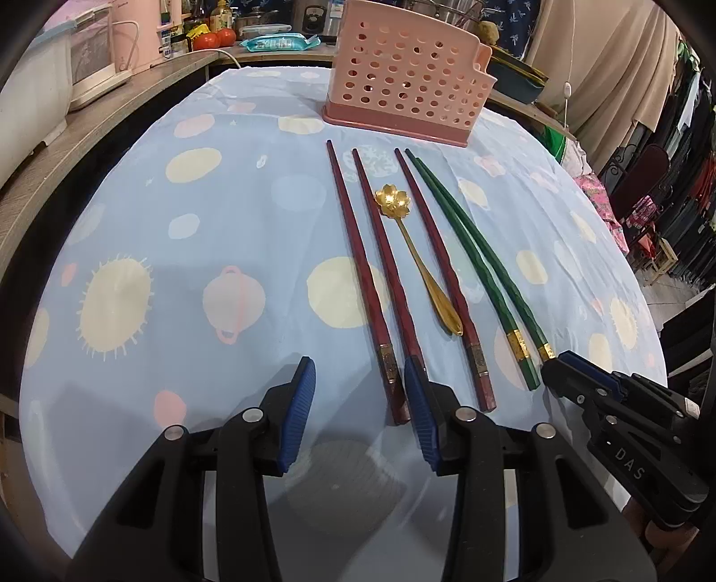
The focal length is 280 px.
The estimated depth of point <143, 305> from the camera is 0.12 meters.
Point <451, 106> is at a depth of 0.25 meters.
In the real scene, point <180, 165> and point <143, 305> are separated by 0.14 meters, point to point.
